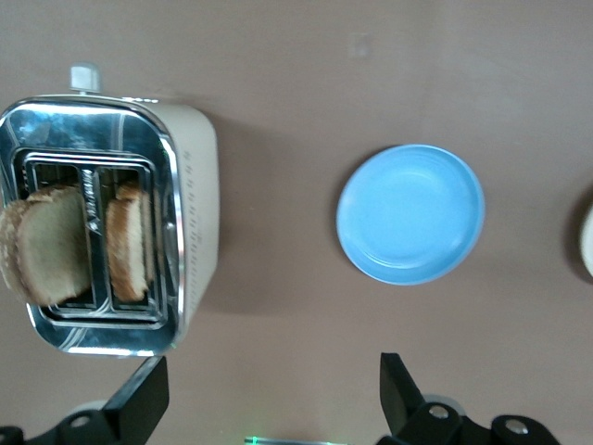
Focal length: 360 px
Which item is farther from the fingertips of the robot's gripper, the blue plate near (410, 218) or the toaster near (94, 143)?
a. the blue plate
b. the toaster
a. the blue plate
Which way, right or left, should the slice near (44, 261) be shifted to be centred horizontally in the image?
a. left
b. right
b. right
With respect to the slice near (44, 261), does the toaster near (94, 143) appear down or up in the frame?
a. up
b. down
a. up
